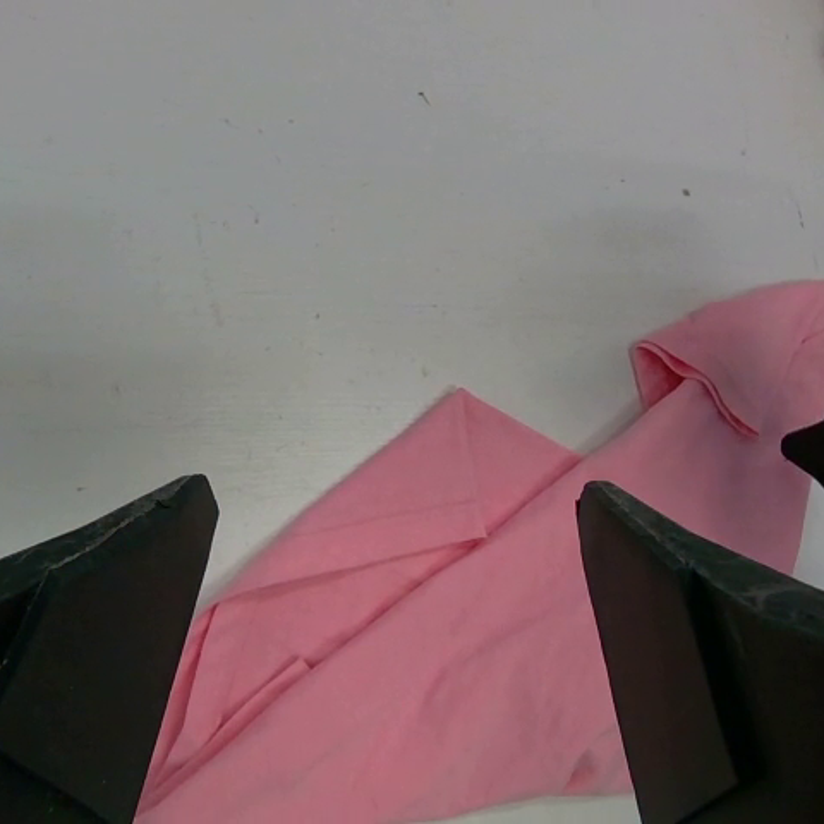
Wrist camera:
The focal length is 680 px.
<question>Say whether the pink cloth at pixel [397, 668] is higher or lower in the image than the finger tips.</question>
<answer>lower</answer>
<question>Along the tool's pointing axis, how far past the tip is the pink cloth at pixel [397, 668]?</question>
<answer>39 millimeters</answer>
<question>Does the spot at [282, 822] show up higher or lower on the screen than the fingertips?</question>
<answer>lower</answer>
